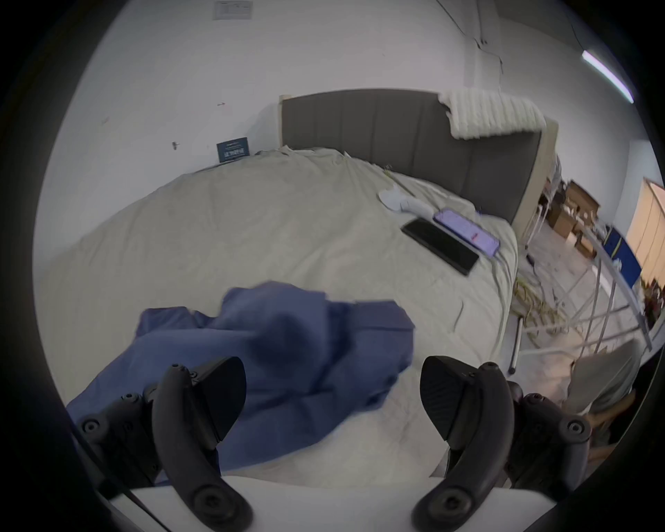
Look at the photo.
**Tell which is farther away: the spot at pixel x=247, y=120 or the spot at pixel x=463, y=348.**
The spot at pixel x=247, y=120

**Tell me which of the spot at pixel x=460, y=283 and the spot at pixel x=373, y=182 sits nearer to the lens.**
The spot at pixel x=460, y=283

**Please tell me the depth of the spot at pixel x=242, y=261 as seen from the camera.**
10.8 inches

